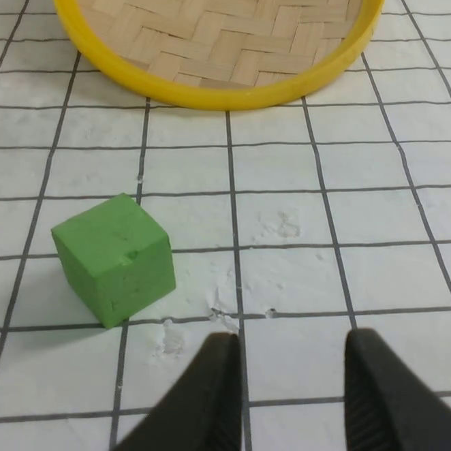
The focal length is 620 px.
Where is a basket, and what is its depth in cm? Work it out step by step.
Pixel: (216, 34)
Endpoints: (69, 35), (370, 35)
Size in the image = 370 - 69 = 301 px
Actual size: about 18.8 cm
Depth = focal length * actual size / size in the image = 620 * 18.8 / 301 = 38.7 cm
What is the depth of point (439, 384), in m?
0.244
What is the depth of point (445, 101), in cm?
39.2
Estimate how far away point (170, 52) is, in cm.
39.8
